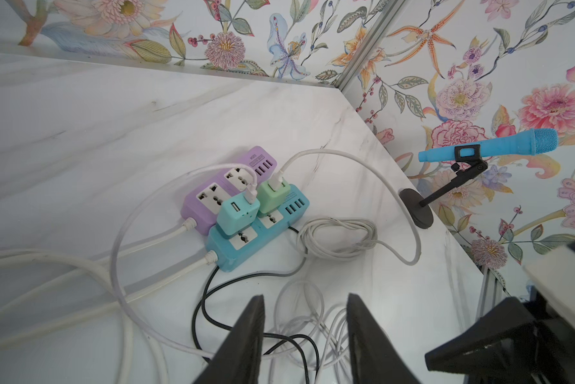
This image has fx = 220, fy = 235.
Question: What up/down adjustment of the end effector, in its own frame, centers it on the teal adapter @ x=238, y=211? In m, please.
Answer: In the gripper's own frame, the vertical correction needed to align with the teal adapter @ x=238, y=211 is 0.042 m down.

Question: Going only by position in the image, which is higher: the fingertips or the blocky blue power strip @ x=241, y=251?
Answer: In the image, the blocky blue power strip @ x=241, y=251 appears higher than the fingertips.

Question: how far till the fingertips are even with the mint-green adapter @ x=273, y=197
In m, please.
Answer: About 0.170 m along the axis.

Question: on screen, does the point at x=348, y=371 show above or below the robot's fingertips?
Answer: The point at x=348, y=371 appears below the robot's fingertips in the frame.

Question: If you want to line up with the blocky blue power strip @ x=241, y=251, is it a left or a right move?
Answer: Pretty sure it's left.

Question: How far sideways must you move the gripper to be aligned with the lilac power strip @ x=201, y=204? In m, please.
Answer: About 0.129 m to the left, I think.

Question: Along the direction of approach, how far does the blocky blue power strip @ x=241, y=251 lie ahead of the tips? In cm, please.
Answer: It's 13.4 cm.

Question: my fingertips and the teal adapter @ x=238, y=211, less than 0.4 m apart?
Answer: Yes

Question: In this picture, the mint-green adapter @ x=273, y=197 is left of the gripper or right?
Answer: Left for the mint-green adapter @ x=273, y=197.

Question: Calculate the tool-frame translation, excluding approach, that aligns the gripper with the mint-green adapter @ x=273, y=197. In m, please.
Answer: The sideways and vertical offset from the gripper's axis to the mint-green adapter @ x=273, y=197 is 0.041 m to the left and 0.046 m down.

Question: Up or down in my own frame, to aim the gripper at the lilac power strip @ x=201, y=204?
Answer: In the gripper's own frame, the vertical direction toward the lilac power strip @ x=201, y=204 is down.

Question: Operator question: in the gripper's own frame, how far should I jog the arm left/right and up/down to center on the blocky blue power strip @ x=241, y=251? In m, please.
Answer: The gripper should go 0.077 m to the left and 0.094 m down.

